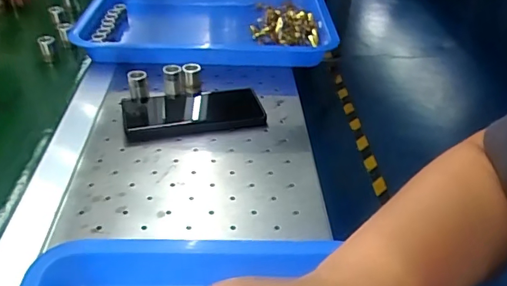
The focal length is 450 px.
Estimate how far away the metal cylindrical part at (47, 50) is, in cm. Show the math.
Endpoints: (46, 35), (46, 62)
Physical size ≈ 4.0 cm
Apparent size = 62 - 35 = 27 px
Depth = focal length * physical size / apparent size = 450 * 4.0 / 27 = 66.7 cm
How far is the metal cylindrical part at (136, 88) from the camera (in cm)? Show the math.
Endpoints: (138, 69), (141, 102)
Physical size ≈ 4.1 cm
Apparent size = sqrt((141 - 138)^2 + (102 - 69)^2) = 33 px
Depth = focal length * physical size / apparent size = 450 * 4.1 / 33 = 55.9 cm
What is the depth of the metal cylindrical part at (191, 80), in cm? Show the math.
Endpoints: (191, 63), (191, 93)
Physical size ≈ 3.9 cm
Apparent size = 93 - 63 = 30 px
Depth = focal length * physical size / apparent size = 450 * 3.9 / 30 = 58.5 cm
